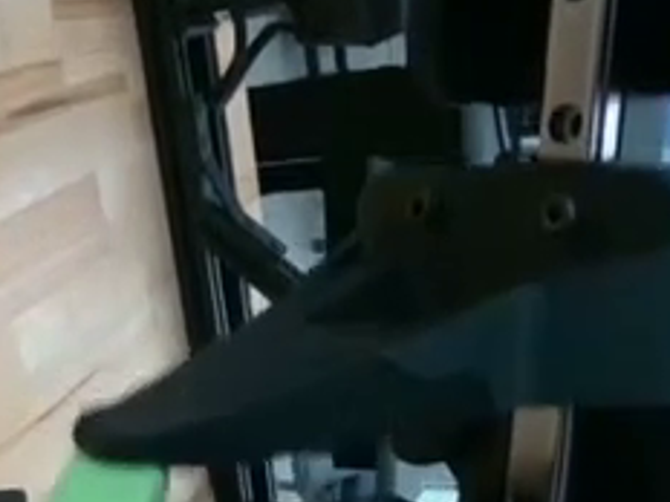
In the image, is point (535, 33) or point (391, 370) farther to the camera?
point (535, 33)

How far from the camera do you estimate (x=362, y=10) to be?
50.8 cm

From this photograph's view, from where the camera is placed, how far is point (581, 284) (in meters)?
0.13

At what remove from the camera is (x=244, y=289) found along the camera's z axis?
23.95 inches

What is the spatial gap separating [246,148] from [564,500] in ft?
1.86

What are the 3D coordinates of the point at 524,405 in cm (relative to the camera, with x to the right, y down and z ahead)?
(2.4, 2.1, 13.1)

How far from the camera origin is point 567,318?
13.0 cm

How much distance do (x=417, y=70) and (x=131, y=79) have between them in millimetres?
373

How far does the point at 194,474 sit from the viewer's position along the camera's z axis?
0.58 meters

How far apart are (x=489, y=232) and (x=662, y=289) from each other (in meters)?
0.03

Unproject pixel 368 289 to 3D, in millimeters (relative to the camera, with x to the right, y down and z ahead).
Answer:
(4, 6, 145)

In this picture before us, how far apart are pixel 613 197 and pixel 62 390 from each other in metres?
0.34

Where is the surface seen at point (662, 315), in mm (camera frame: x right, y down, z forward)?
(40, 9, 131)

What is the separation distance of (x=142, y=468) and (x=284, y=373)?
22 mm

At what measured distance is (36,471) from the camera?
0.40 metres

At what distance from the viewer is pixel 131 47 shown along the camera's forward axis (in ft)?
1.71

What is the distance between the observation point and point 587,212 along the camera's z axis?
0.14m

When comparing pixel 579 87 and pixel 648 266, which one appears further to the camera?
pixel 579 87

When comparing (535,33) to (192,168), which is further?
(192,168)

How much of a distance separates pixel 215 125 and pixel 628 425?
0.45m

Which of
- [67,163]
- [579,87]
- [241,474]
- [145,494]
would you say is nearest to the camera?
[145,494]

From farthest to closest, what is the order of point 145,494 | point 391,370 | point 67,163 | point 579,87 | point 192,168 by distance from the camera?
1. point 192,168
2. point 67,163
3. point 579,87
4. point 391,370
5. point 145,494

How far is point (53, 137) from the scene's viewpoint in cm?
43.3
